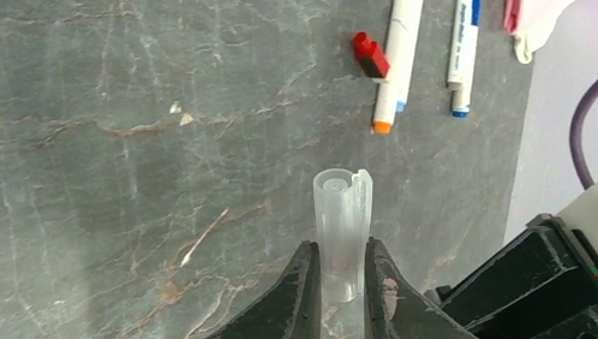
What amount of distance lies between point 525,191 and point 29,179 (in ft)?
2.364

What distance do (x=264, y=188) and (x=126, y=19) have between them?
0.349 feet

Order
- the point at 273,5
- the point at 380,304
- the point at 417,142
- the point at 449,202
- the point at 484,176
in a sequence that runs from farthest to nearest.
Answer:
the point at 484,176, the point at 449,202, the point at 417,142, the point at 273,5, the point at 380,304

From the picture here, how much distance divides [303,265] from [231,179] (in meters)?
0.131

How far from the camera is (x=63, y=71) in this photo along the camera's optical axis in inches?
6.86

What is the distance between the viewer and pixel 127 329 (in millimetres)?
209

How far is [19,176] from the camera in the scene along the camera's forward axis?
0.550ft

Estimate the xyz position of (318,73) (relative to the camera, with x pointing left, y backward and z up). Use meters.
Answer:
(-0.012, -0.288, 0.052)

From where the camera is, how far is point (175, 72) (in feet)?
0.689

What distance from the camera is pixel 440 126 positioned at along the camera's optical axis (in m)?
0.450

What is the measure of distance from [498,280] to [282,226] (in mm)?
121

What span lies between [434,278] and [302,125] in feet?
0.937

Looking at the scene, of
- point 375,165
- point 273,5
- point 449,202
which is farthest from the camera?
point 449,202

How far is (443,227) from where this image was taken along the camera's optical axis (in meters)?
0.499

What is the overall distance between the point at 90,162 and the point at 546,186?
2.304ft

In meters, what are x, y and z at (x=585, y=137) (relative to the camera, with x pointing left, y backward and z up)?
(-0.414, -0.713, 0.046)

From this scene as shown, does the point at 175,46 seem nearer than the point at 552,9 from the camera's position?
Yes

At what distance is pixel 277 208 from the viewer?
27.6 cm

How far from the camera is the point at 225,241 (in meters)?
0.247

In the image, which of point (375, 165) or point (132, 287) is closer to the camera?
point (132, 287)

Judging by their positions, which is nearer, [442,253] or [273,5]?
[273,5]

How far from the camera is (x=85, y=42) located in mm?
179

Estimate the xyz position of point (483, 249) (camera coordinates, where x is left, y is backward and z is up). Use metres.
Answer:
(-0.237, -0.644, -0.103)
